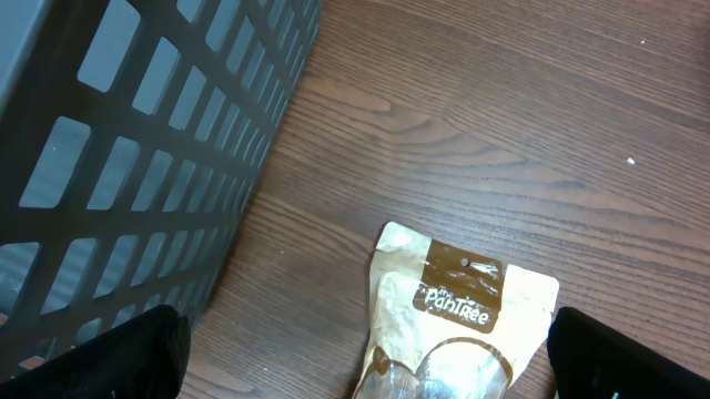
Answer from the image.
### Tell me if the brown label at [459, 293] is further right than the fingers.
Yes

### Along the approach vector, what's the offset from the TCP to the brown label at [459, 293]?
Approximately 0.166 m

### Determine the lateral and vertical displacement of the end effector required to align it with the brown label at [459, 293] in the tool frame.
Right 0.087 m, down 0.130 m

